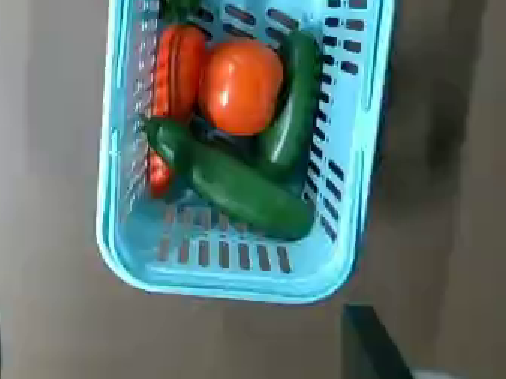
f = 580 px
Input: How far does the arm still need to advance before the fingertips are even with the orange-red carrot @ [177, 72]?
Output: That'd be 37.7 centimeters.
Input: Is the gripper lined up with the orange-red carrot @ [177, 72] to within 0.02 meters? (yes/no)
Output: no
